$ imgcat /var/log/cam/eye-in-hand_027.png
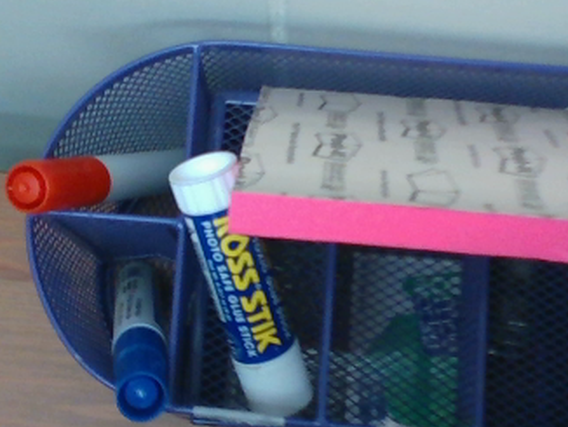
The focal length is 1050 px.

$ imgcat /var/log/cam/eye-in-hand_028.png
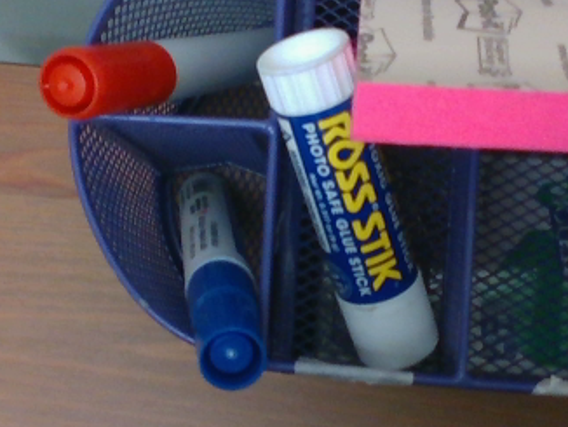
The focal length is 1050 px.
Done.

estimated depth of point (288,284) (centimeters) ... 27
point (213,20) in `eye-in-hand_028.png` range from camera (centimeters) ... 29
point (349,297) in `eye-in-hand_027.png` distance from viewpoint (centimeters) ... 37
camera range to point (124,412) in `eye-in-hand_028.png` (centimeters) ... 34
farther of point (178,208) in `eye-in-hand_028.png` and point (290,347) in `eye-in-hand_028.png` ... point (178,208) in `eye-in-hand_028.png`
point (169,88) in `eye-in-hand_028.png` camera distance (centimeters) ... 24
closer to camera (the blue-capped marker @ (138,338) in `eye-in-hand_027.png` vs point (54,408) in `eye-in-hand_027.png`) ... blue-capped marker @ (138,338) in `eye-in-hand_027.png`
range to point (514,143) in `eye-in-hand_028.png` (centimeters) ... 19
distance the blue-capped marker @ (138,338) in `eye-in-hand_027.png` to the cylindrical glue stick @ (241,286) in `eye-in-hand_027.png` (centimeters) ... 3
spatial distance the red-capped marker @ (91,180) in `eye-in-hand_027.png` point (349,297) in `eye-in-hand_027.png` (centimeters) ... 11
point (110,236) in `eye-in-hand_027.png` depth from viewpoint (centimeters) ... 35
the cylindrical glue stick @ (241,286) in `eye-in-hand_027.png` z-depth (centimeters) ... 30
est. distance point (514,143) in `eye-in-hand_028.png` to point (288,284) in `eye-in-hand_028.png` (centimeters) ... 10
